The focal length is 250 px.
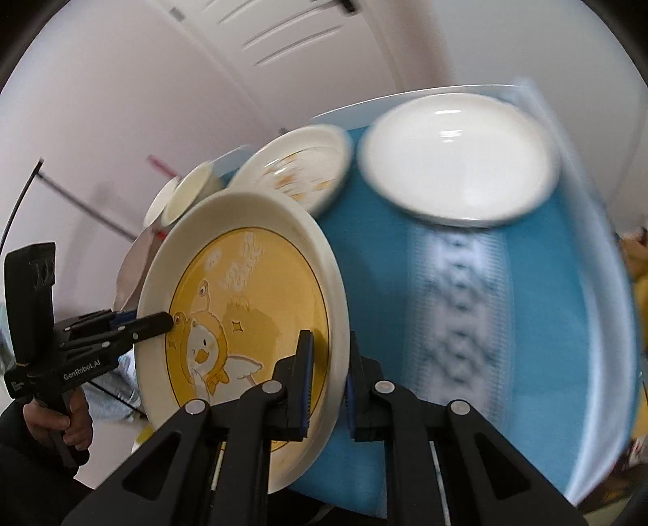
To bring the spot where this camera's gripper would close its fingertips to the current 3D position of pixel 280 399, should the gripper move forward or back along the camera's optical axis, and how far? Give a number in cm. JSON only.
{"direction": "back", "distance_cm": 5.7}

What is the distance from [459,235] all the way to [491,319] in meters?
0.069

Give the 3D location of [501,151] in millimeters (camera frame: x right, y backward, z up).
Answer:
(155, -158, 109)

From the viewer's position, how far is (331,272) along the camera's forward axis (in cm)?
10.4

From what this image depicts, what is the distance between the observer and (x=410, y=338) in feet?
0.535

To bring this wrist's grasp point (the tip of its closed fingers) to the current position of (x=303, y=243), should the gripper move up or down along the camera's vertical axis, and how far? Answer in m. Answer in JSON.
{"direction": "up", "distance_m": 0.053}

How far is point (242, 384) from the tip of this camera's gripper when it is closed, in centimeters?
6.3

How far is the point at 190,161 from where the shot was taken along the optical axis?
0.889m

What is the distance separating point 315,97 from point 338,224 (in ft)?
3.952

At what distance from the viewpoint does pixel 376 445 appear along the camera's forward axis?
0.141m

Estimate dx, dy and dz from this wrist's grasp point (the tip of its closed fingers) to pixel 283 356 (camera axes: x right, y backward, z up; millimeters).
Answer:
(-25, -1, -9)

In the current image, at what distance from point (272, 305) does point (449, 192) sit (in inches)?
6.40

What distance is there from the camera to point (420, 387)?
14.5 cm

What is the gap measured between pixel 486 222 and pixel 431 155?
88 millimetres

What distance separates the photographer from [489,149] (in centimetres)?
16.6

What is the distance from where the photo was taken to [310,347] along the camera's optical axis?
0.102 m

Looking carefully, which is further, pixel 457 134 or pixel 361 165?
pixel 361 165

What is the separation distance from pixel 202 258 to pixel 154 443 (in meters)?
0.153

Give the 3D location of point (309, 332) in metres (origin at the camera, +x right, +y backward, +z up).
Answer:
(-0.008, -0.114, -0.027)

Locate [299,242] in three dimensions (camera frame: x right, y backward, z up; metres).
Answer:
(-0.015, -0.134, 0.018)

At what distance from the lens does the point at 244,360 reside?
0.465 feet

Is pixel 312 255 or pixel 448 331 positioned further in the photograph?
pixel 448 331

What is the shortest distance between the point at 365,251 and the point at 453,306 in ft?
0.286

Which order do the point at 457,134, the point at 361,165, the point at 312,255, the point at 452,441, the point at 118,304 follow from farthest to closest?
the point at 118,304, the point at 361,165, the point at 457,134, the point at 312,255, the point at 452,441

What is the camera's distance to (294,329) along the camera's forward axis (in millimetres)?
131

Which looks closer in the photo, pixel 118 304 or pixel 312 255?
pixel 312 255

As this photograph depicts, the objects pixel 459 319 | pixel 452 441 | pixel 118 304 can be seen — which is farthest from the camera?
pixel 118 304
